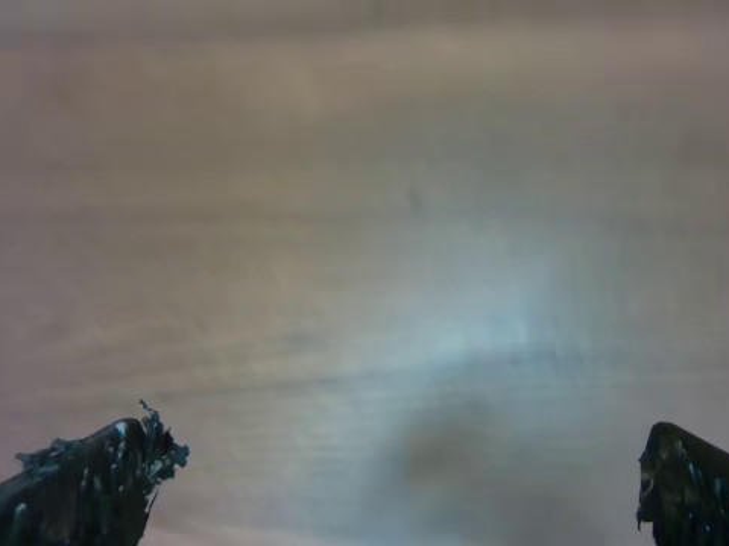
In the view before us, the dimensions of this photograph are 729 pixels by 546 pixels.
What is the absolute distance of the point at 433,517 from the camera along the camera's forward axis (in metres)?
0.291

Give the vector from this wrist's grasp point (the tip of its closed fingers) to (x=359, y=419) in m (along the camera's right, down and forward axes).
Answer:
(-0.011, 0.059, 0.220)

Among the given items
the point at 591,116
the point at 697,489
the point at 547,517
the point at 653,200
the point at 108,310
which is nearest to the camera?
the point at 697,489

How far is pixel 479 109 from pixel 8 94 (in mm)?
397

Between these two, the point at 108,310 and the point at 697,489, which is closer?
the point at 697,489

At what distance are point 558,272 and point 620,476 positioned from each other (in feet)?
0.422

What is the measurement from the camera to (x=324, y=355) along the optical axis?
0.329 m

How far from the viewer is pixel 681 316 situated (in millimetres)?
293

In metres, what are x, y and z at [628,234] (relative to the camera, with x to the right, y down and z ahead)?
(0.175, -0.026, 0.313)

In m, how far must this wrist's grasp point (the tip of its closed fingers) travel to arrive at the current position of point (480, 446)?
0.223

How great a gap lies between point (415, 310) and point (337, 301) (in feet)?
0.174

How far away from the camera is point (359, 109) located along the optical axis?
1.232ft

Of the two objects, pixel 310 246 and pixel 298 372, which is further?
pixel 310 246

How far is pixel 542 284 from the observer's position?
315 mm

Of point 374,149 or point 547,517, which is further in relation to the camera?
point 374,149

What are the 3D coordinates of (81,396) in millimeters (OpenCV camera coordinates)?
(-193, 85, 353)

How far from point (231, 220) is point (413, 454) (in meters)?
0.208

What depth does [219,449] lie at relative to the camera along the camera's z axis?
0.326 m

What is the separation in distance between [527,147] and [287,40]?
0.214 meters

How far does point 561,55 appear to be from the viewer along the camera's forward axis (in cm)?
35.7

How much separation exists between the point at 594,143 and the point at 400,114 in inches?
5.60

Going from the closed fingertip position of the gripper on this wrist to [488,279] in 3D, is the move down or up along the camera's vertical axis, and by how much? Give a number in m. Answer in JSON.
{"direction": "up", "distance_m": 0.030}

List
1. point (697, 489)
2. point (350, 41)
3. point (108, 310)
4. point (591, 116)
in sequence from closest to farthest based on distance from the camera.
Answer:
point (697, 489), point (591, 116), point (108, 310), point (350, 41)

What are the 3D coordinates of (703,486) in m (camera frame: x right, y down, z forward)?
(0.054, 0.034, 0.073)

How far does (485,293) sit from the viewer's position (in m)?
0.320

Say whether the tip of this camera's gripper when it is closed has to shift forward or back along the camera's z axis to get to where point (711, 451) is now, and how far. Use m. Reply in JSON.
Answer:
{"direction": "back", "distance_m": 0.020}

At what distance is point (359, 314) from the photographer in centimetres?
33.2
